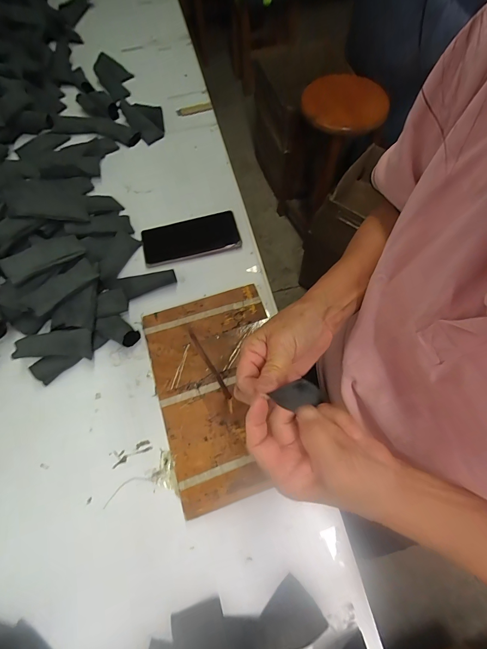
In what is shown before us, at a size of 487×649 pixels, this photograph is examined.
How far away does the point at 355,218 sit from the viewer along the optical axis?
0.900 meters

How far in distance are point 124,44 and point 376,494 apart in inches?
39.97

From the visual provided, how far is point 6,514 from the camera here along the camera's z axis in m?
0.378

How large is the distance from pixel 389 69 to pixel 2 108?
147.3cm

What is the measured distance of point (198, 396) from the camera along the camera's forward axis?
0.412 meters

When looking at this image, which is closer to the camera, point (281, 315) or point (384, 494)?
point (384, 494)

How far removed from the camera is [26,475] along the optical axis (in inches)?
15.53

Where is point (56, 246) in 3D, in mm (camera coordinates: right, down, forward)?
(-267, -112, 444)

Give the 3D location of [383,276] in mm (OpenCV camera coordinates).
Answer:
(128, -44, 284)

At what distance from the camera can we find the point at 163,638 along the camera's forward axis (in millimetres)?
318

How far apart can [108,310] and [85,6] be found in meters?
0.881

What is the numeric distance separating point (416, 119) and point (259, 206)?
134.6 cm

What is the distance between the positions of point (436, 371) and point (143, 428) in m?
0.344

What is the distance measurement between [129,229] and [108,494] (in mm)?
404

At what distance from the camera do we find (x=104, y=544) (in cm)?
36.0

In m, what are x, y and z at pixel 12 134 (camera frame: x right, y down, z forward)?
(-0.466, -0.383, 0.627)

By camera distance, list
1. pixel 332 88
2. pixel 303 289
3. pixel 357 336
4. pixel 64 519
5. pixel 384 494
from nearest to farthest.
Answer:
pixel 384 494 → pixel 357 336 → pixel 64 519 → pixel 332 88 → pixel 303 289

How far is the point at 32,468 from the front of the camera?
396 millimetres

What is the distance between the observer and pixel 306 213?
1.500 metres

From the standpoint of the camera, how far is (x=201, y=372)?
424 mm

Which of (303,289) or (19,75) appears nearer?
(19,75)

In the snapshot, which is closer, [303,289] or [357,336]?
[357,336]

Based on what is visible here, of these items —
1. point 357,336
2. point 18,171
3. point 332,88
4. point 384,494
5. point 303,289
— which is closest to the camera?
point 384,494
